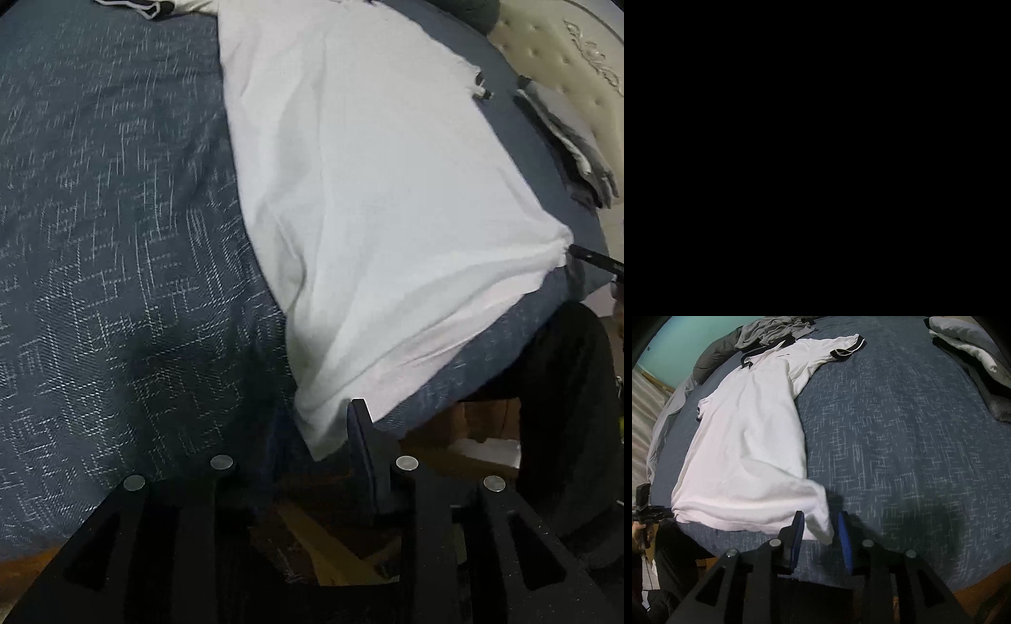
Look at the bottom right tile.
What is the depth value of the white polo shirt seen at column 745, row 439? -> 9.1 inches
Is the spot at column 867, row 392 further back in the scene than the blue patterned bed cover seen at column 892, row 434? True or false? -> true
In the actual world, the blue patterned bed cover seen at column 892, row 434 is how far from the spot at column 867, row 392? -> 3.5 inches
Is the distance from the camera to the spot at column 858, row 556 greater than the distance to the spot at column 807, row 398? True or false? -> false
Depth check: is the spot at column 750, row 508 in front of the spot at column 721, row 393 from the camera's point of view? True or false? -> true
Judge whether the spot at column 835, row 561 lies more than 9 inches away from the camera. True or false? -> false
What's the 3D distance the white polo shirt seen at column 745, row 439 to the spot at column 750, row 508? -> 5.3 inches
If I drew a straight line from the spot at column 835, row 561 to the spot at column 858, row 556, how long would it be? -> 2.8 inches
